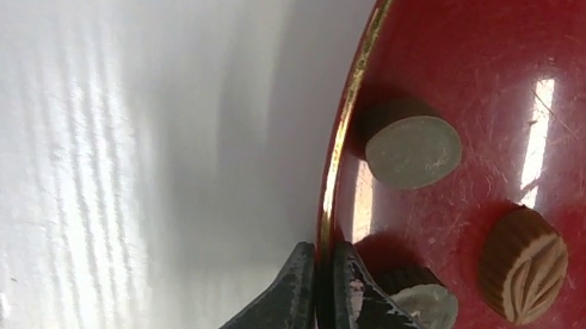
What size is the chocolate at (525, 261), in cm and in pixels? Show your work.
Real size ≈ 3.0 cm
Edge pixels: (491, 308), (551, 226)
Size in pixels = √((551 − 491)² + (308 − 226)²) = 102 px
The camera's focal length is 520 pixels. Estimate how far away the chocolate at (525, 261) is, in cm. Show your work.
Depth = focal length × real size ÷ size in pixels = 520 × 3.0 ÷ 102 = 15.3 cm
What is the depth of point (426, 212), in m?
0.145
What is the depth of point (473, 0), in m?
0.129
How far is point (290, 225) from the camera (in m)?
0.141
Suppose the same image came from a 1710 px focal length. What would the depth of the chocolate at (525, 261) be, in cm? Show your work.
Depth = focal length × real size ÷ size in pixels = 1710 × 3.0 ÷ 102 = 50.3 cm
